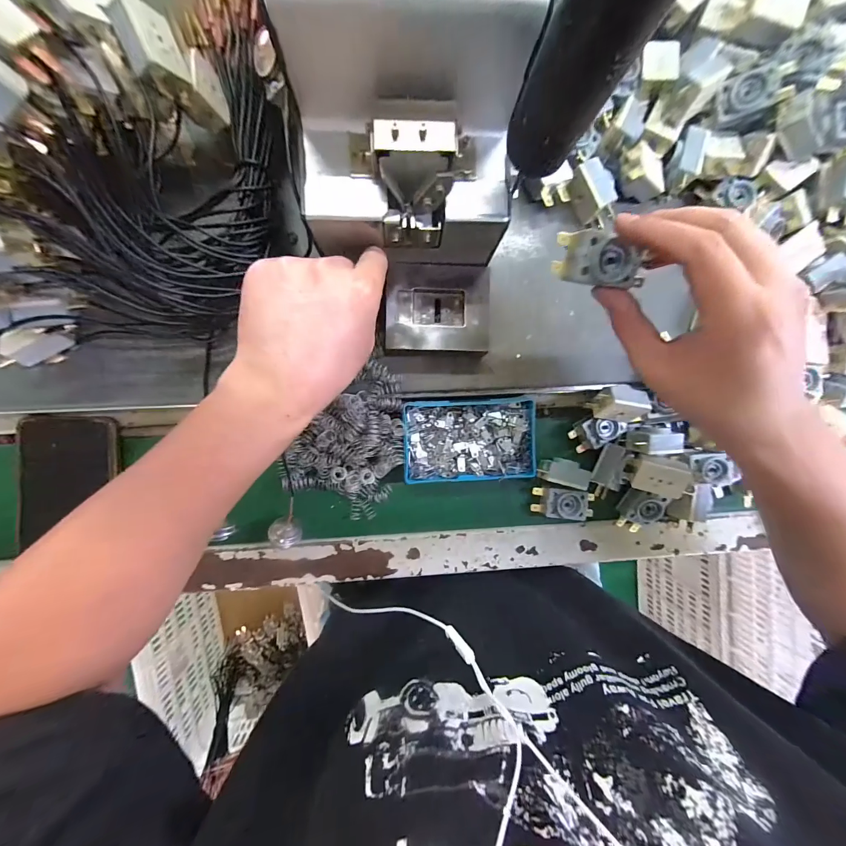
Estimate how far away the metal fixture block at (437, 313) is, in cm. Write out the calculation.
Opposite edges: (385, 308), (490, 308)
Physical size ≈ 8.3 cm
Size in the image = 490 − 385 = 105 px
Focal length ≈ 350 px
Distance from the camera = focal length × physical size / size in the image = 350 × 8.3 / 105 = 27.7 cm
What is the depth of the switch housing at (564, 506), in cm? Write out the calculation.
Opposite edges: (530, 505), (592, 514)
Physical size ≈ 5.8 cm
Size in the image = √((592 − 530)² + (514 − 505)²) = 63 px
Distance from the camera = focal length × physical size / size in the image = 350 × 5.8 / 63 = 32.2 cm
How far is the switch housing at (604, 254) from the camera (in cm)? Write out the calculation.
Opposite edges: (555, 263), (644, 263)
Physical size ≈ 5.1 cm
Size in the image = 644 − 555 = 89 px
Distance from the camera = focal length × physical size / size in the image = 350 × 5.1 / 89 = 20.1 cm
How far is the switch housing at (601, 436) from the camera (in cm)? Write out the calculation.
Opposite edges: (575, 450), (627, 424)
Physical size ≈ 5.4 cm
Size in the image = √((627 − 575)² + (450 − 424)²) = 58 px
Distance from the camera = focal length × physical size / size in the image = 350 × 5.4 / 58 = 32.6 cm
